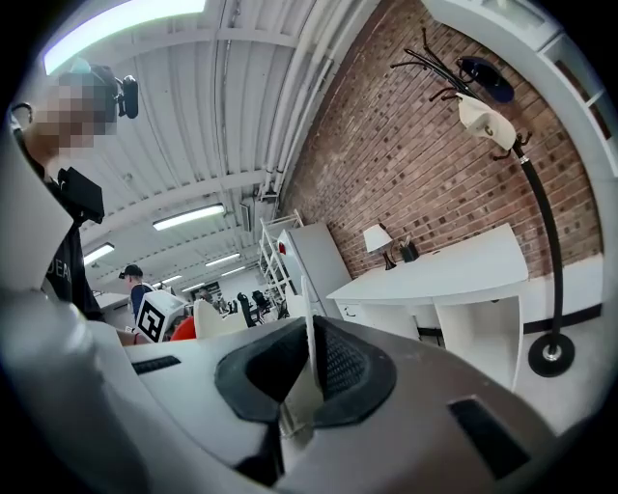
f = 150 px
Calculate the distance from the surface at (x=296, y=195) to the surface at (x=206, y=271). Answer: 400.5 cm
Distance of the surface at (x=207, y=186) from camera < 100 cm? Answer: No
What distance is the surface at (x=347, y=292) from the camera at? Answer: 106.2 cm
